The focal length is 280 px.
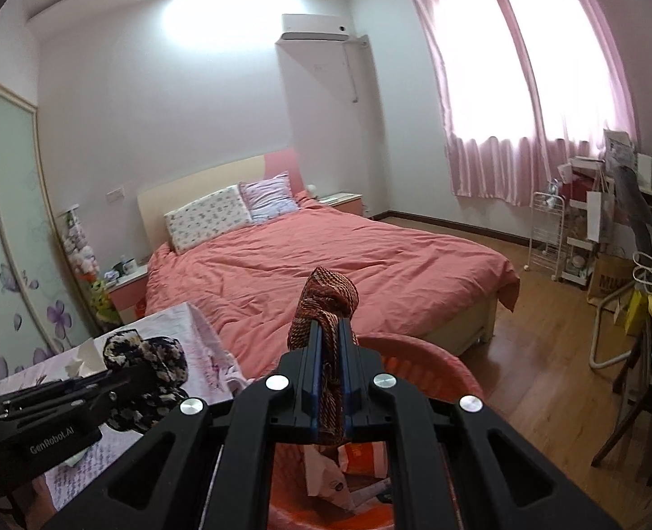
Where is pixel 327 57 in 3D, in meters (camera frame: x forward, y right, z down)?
(2.350, 0.001, -2.205)

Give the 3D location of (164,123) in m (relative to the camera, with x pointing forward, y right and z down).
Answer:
(1.824, -1.372, -1.181)

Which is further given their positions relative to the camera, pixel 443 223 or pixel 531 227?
pixel 443 223

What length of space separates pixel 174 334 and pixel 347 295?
418 millimetres

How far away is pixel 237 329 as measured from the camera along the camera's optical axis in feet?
2.713

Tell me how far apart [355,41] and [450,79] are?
1362mm

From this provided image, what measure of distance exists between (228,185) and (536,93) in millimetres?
2517

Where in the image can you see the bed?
(332, 262)

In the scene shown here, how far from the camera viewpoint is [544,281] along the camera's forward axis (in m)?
1.393

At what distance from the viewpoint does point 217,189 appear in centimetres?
213.4

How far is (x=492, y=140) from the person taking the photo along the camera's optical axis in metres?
1.760

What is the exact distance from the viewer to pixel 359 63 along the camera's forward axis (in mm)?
2536

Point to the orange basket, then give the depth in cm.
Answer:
[422, 352], 31.1 cm

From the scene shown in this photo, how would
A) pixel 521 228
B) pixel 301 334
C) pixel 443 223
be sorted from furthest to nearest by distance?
pixel 443 223 > pixel 521 228 > pixel 301 334

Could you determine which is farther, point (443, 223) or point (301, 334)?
point (443, 223)

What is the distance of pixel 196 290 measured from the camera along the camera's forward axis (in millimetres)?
1216

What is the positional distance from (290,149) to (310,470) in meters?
2.531

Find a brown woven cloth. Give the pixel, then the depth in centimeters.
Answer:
[327,307], 13.4 centimeters

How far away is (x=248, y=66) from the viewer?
6.634ft

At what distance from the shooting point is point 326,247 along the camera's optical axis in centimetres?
142.1
